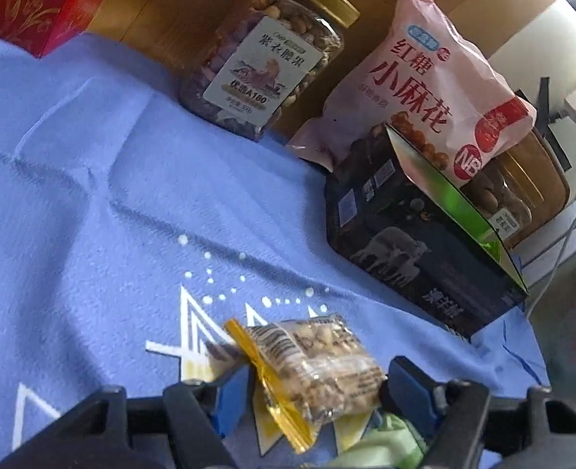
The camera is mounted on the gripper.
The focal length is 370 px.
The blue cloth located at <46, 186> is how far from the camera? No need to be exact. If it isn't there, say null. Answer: around 14 centimeters
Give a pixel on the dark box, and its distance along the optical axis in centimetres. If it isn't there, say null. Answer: <413, 245>, 28 centimeters
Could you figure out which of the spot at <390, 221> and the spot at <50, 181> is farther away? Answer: the spot at <390, 221>
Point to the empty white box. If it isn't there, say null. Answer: null
